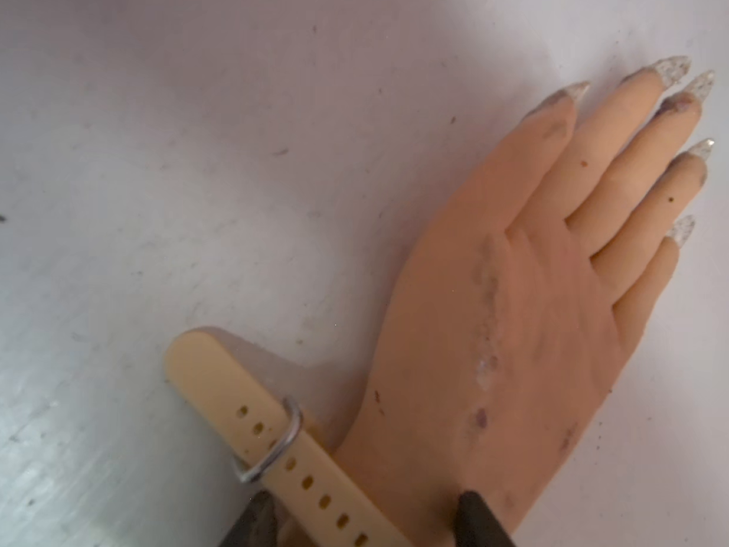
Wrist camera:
How far do I need to slide sideways to line up with the watch seen at (218, 376)?
[A] right 3.7 cm [B] left 3.7 cm
Answer: B
Along the approach direction, how far must the gripper still advance to reach the watch seen at (218, 376)?
Answer: 1.2 cm
